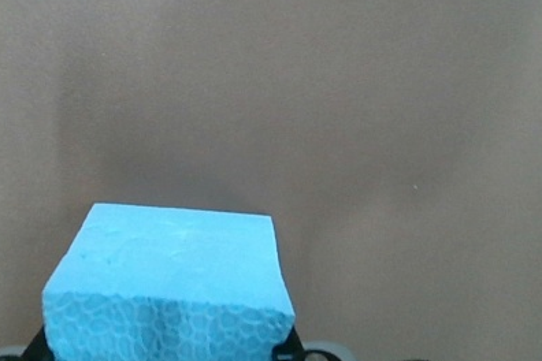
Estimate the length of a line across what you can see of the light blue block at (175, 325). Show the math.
True span ~ 5.6 cm
Endpoints: (45, 325), (292, 325)
Span in the image = 292 - 45 = 247 px
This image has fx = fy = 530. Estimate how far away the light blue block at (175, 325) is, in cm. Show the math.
Depth = focal length * true span / span in the image = 530 * 5.6 / 247 = 12.0 cm
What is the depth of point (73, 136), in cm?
17.3
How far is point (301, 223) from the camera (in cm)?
17.9
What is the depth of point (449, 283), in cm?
18.3
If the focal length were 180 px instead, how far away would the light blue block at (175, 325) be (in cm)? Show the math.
Depth = focal length * true span / span in the image = 180 * 5.6 / 247 = 4.1 cm
